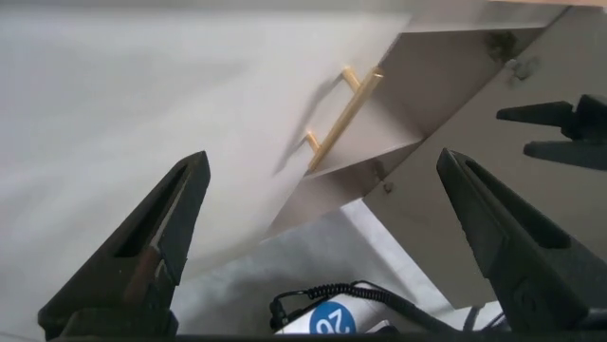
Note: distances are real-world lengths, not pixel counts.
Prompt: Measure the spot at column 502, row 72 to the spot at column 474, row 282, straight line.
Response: Approx. 50.9 cm

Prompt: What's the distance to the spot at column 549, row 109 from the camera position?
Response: Approx. 35.5 cm

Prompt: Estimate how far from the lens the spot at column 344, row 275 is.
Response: Approx. 93.4 cm

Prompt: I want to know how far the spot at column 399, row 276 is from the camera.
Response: Approx. 100.1 cm

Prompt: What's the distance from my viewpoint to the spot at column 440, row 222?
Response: Approx. 77.3 cm

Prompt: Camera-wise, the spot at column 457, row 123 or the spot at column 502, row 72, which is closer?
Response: The spot at column 502, row 72

